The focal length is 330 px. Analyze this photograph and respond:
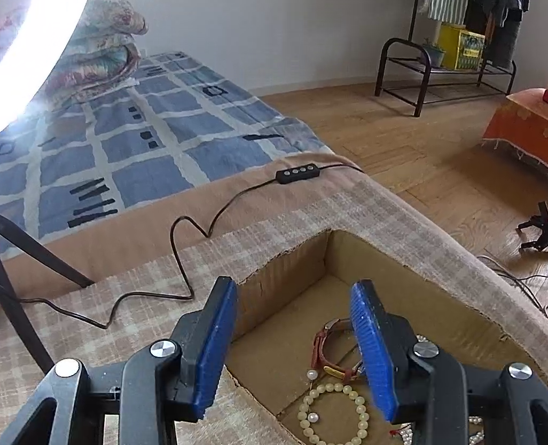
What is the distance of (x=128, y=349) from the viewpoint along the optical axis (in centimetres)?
27.0

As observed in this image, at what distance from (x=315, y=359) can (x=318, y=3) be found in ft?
5.655

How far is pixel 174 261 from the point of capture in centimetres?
35.4

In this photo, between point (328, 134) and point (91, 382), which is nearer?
point (91, 382)

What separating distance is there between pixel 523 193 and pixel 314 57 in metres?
1.278

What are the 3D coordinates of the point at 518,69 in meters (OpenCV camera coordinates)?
(2.138, -1.320, 2.063)

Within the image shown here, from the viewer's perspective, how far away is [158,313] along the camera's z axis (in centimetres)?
30.2

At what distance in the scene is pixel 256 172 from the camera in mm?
492

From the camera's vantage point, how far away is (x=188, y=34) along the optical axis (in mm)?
1239

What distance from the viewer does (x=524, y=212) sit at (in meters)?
0.979

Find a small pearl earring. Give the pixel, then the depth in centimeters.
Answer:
(312, 415), 22.6 centimeters

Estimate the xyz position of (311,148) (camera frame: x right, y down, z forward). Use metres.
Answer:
(0.068, -0.137, 0.595)

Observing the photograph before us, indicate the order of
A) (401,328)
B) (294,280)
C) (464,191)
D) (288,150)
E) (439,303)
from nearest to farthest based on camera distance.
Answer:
(401,328) < (439,303) < (294,280) < (288,150) < (464,191)

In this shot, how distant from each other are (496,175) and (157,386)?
1478 mm

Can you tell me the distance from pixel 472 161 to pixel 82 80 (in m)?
1.499

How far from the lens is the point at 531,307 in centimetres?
30.1

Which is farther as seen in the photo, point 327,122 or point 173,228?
point 327,122

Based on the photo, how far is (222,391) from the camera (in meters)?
0.248
